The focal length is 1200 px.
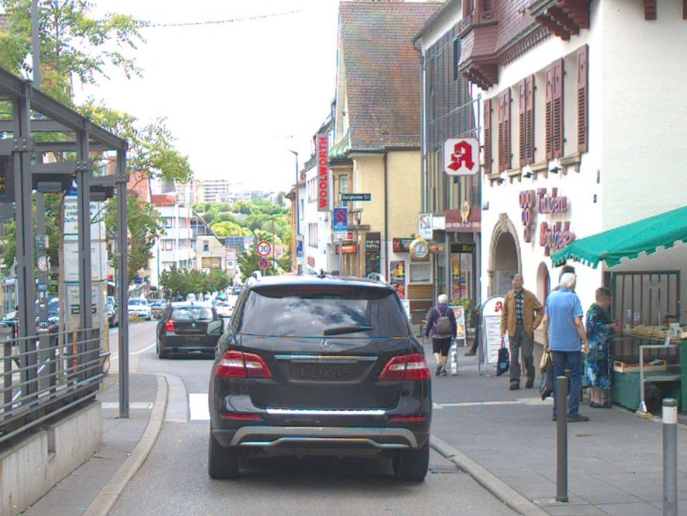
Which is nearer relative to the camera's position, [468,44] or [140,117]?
[140,117]

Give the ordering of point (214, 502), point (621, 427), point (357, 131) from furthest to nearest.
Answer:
point (357, 131), point (621, 427), point (214, 502)

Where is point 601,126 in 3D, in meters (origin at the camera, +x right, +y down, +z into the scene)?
(3.73, -1.81, 17.68)

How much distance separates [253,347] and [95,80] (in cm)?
1291

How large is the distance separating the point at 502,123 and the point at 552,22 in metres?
5.17

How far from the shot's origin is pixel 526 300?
19605 mm

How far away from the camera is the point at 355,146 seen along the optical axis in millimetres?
52989

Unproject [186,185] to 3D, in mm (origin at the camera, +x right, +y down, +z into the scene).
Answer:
(-2694, -1185, 20602)

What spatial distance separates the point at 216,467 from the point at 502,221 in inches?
604

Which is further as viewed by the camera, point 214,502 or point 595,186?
point 595,186

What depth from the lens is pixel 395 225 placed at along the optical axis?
5346cm

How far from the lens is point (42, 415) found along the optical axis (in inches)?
367

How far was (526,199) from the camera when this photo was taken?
2204 centimetres

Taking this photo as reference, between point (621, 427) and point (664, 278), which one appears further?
point (664, 278)

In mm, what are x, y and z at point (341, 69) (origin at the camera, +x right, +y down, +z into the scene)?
(-118, -8770, 59053)

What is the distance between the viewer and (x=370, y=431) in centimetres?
943

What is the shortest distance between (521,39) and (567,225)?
4.37 m

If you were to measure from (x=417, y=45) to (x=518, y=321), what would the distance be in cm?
3842

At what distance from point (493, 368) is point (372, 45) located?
3435cm

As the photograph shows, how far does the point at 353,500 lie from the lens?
30.3 ft

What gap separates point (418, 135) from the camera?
177 feet

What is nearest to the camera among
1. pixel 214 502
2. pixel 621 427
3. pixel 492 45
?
pixel 214 502

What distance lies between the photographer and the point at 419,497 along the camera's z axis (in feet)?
31.1
